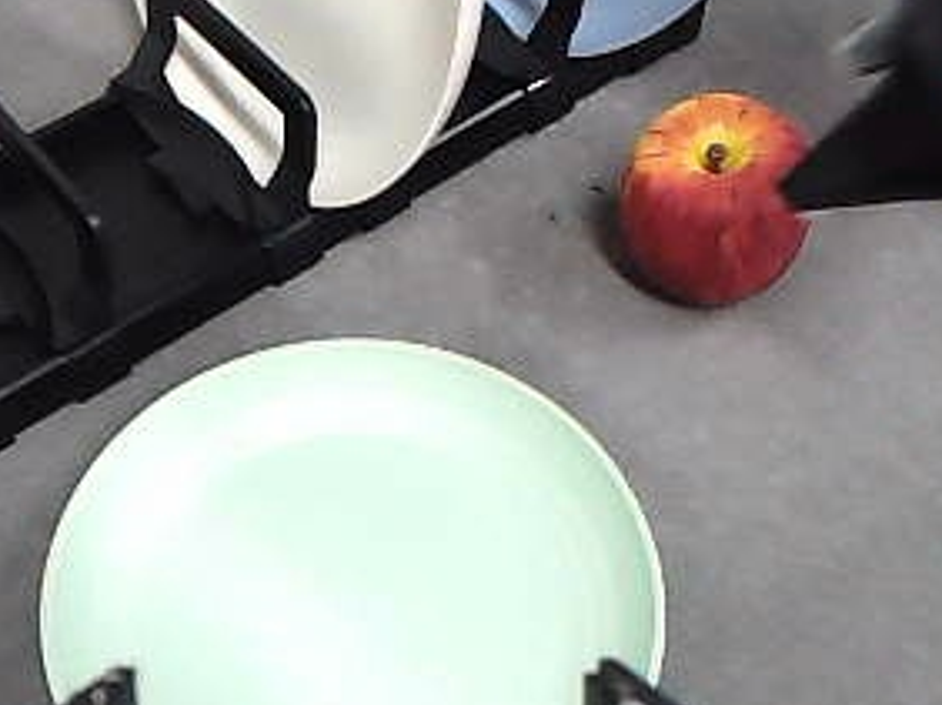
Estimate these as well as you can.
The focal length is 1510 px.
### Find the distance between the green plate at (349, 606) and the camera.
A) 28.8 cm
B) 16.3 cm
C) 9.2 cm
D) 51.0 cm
D) 51.0 cm

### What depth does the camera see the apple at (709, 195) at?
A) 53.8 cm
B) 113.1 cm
A) 53.8 cm

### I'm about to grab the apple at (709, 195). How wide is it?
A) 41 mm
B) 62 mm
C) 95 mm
B) 62 mm

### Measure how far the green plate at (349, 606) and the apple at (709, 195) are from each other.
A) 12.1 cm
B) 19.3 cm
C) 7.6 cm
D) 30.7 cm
B) 19.3 cm

